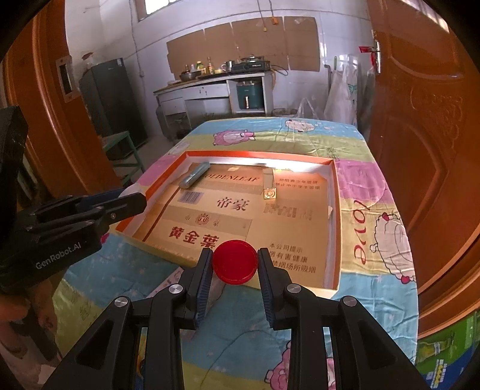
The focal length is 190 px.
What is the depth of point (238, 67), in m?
1.25
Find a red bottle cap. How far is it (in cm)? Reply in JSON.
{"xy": [235, 265], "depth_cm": 11.5}
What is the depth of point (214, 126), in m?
0.58
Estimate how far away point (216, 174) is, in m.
0.35
